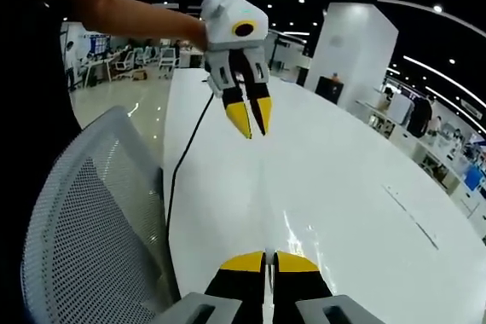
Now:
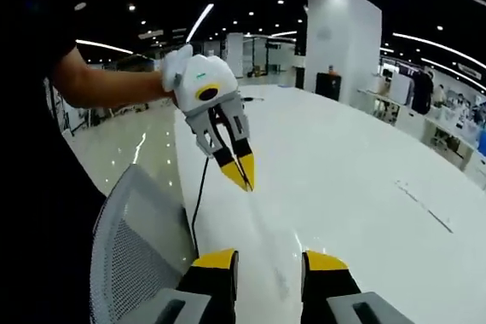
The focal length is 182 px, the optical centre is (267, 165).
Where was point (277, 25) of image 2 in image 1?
[292, 23]
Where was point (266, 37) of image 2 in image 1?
[277, 33]
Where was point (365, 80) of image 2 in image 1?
[366, 93]
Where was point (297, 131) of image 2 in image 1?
[293, 121]
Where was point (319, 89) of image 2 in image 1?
[319, 91]
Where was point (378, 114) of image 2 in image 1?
[373, 127]
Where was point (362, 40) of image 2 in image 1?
[372, 55]
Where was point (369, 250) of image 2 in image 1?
[358, 248]
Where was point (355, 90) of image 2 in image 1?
[354, 101]
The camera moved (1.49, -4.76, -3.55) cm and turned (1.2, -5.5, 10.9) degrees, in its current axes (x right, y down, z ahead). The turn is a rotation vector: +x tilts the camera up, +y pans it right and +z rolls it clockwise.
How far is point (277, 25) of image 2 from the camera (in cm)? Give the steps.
In image 1: (292, 23)
Lens distortion: too large to triangulate
Estimated depth ≈ 471.4 cm
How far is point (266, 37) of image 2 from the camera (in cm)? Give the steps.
In image 1: (277, 33)
Lens distortion: too large to triangulate
Estimated depth ≈ 512.6 cm
